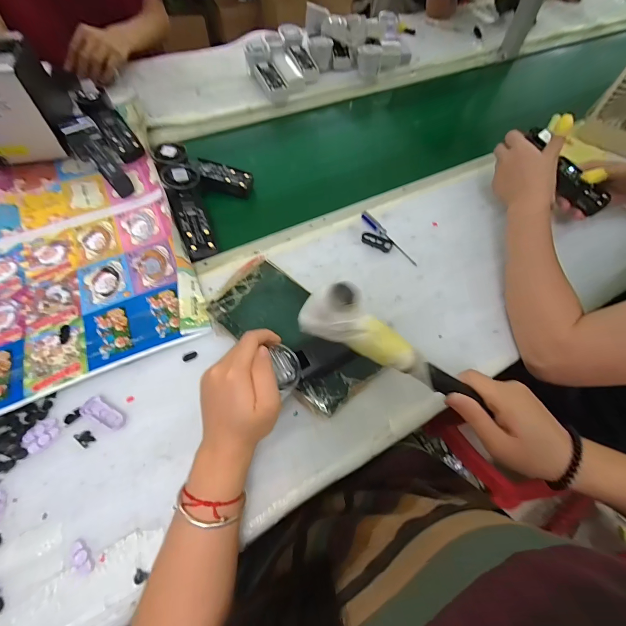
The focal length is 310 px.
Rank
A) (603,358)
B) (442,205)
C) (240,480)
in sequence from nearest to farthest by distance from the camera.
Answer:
(240,480) < (603,358) < (442,205)

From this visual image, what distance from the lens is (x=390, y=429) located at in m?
0.375

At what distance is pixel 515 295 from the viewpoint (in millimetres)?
432

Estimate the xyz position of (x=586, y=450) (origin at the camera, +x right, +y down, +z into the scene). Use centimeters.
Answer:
(23.7, 11.8, 27.5)

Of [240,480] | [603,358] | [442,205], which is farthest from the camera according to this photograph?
[442,205]

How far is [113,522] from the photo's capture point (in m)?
0.320

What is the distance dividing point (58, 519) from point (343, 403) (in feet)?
0.983

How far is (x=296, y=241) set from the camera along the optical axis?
49.1cm

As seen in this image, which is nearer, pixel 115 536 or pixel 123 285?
pixel 115 536

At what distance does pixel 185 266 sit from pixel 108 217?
7.93 inches

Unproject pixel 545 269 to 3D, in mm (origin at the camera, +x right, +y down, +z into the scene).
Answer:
(316, -61, 417)

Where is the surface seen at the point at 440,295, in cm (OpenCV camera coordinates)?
(18.3, -2.6, 44.5)

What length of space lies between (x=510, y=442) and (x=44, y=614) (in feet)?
1.372

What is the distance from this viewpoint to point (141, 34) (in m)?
0.736

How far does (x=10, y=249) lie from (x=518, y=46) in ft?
4.265

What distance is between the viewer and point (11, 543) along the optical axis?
12.20 inches

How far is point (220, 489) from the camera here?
0.920ft

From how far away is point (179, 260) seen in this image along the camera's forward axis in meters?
0.442

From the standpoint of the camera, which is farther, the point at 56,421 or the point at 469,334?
the point at 469,334

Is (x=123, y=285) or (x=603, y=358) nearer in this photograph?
(x=603, y=358)

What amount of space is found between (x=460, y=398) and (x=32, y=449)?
434 mm

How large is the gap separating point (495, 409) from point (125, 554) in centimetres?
36.2

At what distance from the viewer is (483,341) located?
0.420 m
